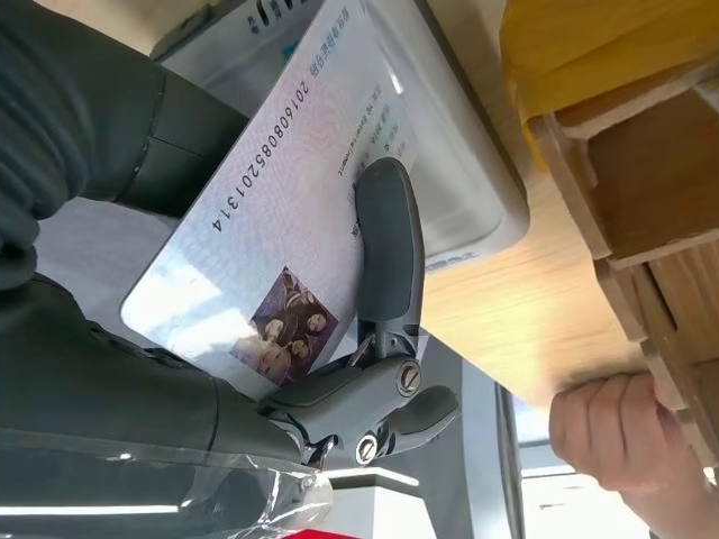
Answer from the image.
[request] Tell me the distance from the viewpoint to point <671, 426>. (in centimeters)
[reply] The camera is 31.7 cm from point <671, 426>.
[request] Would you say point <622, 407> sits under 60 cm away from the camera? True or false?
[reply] True
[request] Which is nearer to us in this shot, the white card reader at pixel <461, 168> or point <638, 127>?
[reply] Point <638, 127>, by the look of it.
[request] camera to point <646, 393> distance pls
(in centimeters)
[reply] Around 33.1 cm.
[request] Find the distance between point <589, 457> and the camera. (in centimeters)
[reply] Point <589, 457> sits about 34.3 cm away.
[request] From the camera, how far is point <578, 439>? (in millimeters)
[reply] Roughly 349 mm.
